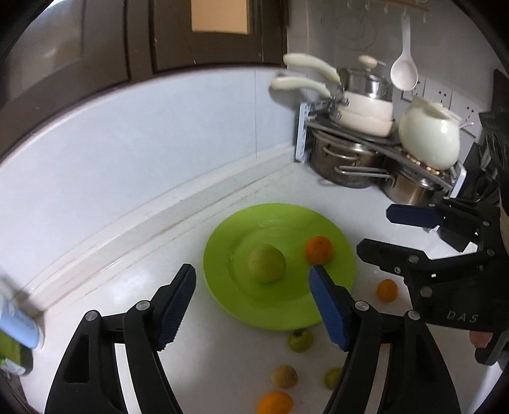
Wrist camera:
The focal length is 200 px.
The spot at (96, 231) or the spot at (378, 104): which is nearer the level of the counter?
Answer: It's the spot at (96, 231).
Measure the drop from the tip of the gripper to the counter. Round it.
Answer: I'd estimate 5 inches.
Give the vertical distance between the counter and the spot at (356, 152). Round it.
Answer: Its height is 4 inches.
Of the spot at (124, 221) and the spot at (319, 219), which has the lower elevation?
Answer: It's the spot at (319, 219).
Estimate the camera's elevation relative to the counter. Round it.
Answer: It's 10 inches up.
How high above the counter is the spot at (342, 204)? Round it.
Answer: It's 0 inches up.
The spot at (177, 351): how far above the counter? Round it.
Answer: Its height is 0 inches.
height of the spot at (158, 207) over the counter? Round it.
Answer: It's 2 inches up.
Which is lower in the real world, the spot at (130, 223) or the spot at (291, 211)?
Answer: It's the spot at (291, 211).
